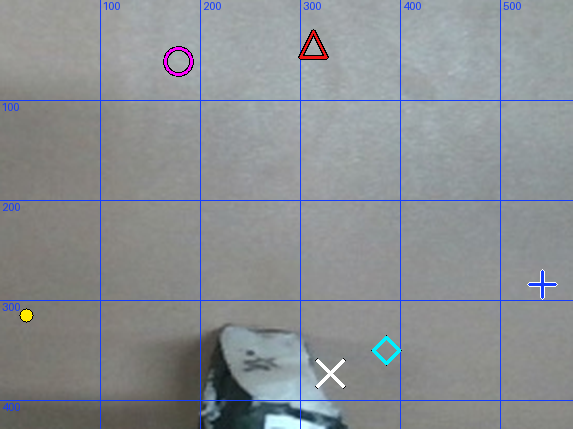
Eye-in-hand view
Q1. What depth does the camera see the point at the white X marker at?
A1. 22.7 centimeters

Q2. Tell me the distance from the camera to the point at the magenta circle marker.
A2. 20.8 centimeters

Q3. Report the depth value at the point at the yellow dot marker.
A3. 20.8 centimeters

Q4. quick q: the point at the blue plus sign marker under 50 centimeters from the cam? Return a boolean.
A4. true

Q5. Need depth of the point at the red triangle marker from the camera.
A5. 21.4 centimeters

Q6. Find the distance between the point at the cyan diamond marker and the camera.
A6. 22.9 centimeters

